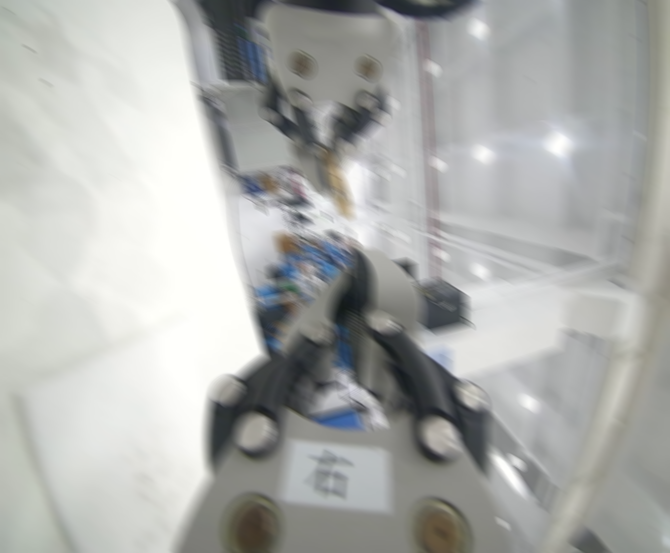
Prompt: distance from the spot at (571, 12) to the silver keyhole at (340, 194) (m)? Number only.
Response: 4.26

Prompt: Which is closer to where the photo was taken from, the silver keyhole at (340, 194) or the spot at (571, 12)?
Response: silver keyhole at (340, 194)

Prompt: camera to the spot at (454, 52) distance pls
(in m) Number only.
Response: 4.04

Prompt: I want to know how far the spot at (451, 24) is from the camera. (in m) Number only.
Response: 3.94

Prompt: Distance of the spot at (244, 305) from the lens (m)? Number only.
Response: 0.53

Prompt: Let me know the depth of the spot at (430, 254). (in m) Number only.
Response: 5.56

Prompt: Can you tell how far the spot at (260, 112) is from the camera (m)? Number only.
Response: 2.96

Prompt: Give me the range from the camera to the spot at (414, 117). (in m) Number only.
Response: 5.04

